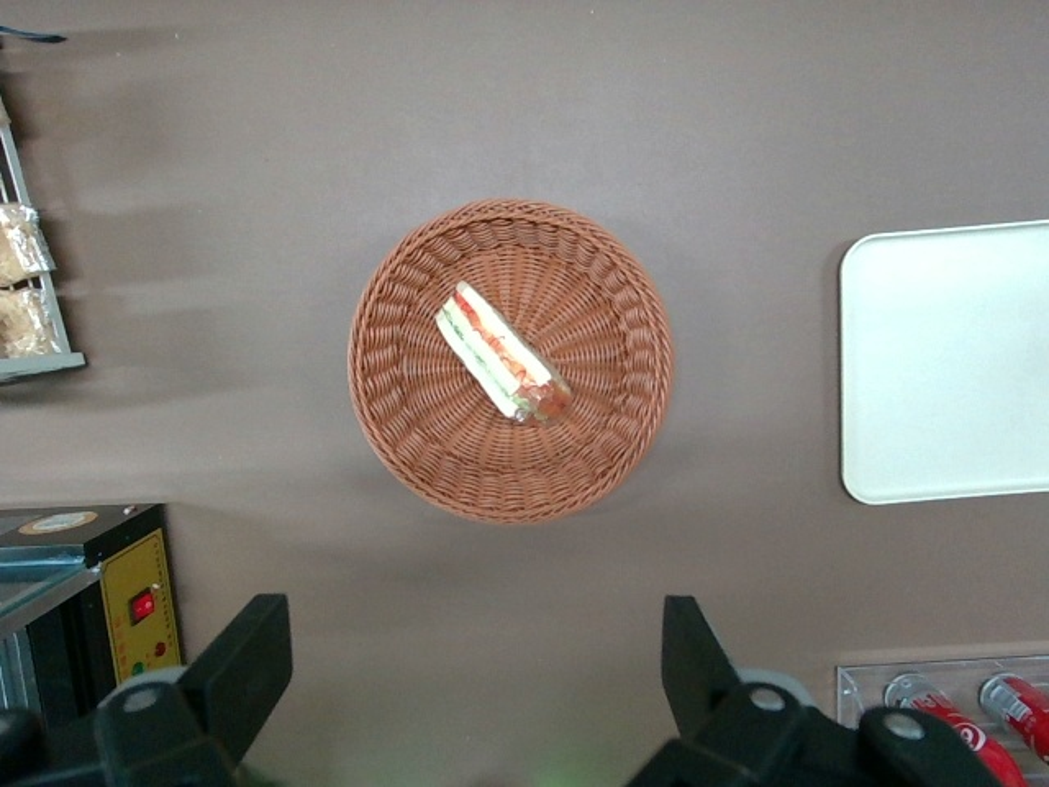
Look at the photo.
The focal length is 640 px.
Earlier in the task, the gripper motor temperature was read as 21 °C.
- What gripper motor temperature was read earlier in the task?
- The gripper motor temperature was read as 21 °C.
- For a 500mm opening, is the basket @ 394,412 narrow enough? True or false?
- True
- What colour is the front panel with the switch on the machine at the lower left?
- The panel is yellow.
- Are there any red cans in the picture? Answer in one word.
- Yes
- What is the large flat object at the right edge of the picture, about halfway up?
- It is a tray with rounded corners.
